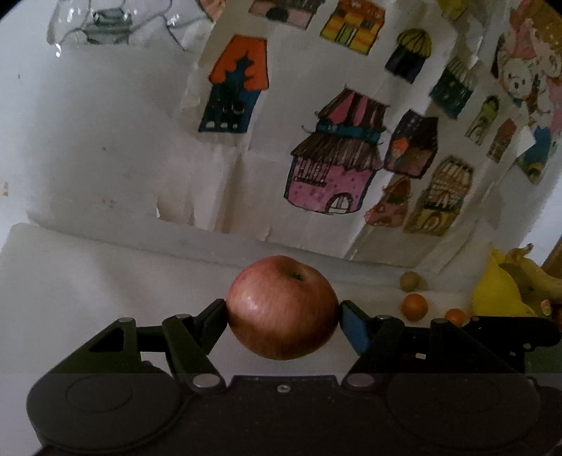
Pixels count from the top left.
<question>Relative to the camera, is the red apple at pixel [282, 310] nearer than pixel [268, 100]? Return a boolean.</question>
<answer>True</answer>
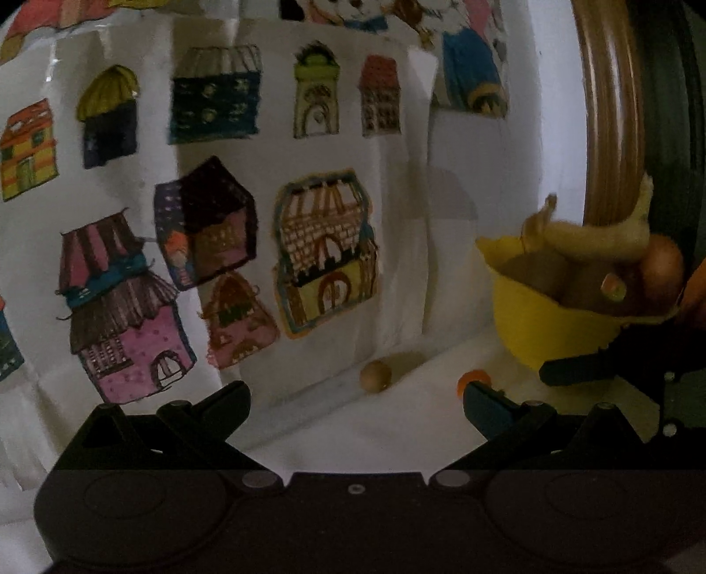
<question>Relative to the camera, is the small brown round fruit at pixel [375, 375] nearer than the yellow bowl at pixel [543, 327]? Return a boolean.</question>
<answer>False</answer>
